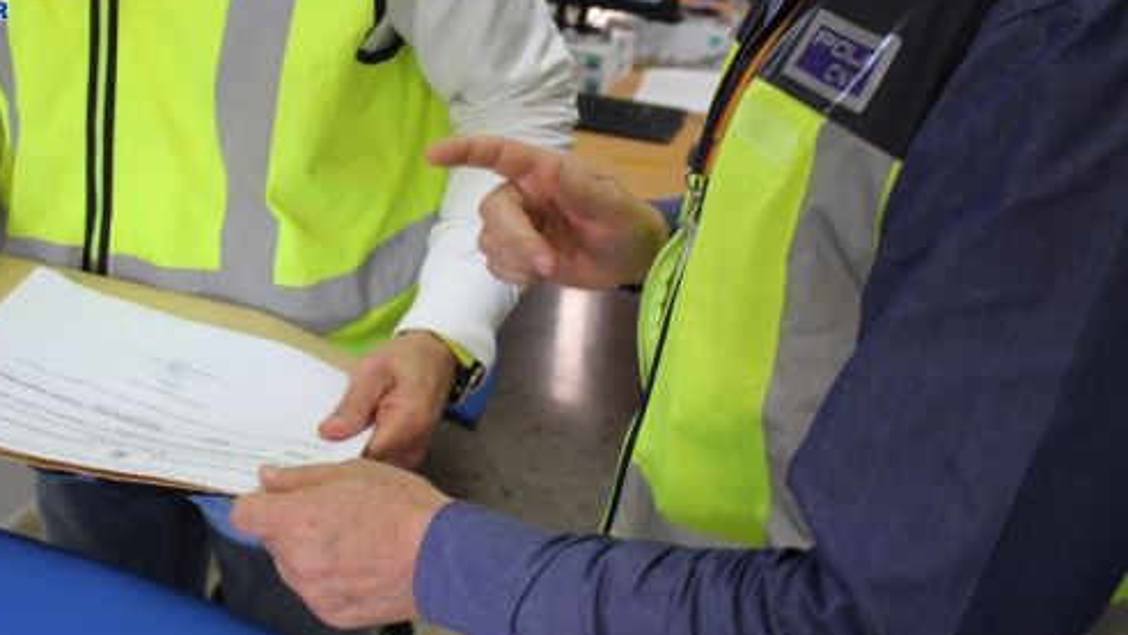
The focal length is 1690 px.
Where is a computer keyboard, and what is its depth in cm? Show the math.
Position in the image: (627, 118)
Edge pixels: (578, 108), (682, 124)
Size in the image = sqrt((682 - 578)**2 + (124 - 108)**2) = 105 px
True size ~ 24.0 cm
Depth = focal length * true size / size in the image = 1690 * 24.0 / 105 = 386.3 cm
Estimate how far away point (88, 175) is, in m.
2.257
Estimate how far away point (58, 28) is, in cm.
222.4
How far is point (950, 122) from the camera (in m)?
1.492
